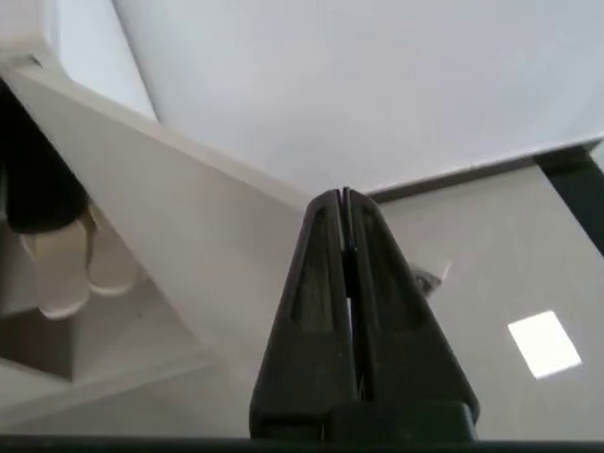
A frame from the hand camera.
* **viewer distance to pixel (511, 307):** 1075mm.
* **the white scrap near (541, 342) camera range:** 1037mm.
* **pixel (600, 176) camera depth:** 1251mm.
